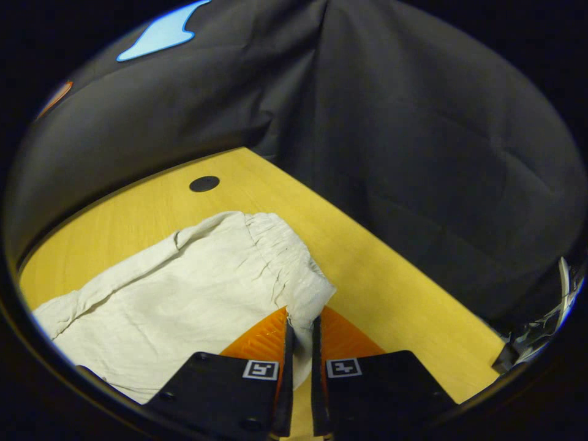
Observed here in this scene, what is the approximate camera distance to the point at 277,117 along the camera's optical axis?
480mm

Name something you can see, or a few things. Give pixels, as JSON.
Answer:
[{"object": "table", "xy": [398, 294]}, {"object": "gathered elastic waist", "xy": [288, 258]}]

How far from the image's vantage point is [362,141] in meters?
0.530

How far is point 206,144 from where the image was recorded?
0.383 m

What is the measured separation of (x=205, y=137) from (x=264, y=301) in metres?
0.391

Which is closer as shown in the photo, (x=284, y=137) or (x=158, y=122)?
(x=158, y=122)

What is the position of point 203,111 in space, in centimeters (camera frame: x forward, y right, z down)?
(32.0, -19.3, -25.9)

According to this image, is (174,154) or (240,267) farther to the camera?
(174,154)

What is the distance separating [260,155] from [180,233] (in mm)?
380

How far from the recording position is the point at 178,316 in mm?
167

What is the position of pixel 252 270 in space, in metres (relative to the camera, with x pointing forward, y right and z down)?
(0.221, -0.049, 0.067)

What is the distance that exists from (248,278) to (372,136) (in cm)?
54.8

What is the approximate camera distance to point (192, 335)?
5.97 inches

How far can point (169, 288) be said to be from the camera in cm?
18.7

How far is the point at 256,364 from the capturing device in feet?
0.208

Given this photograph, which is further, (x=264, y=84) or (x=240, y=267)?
(x=264, y=84)

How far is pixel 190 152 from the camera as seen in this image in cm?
36.7

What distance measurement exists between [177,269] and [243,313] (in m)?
0.105
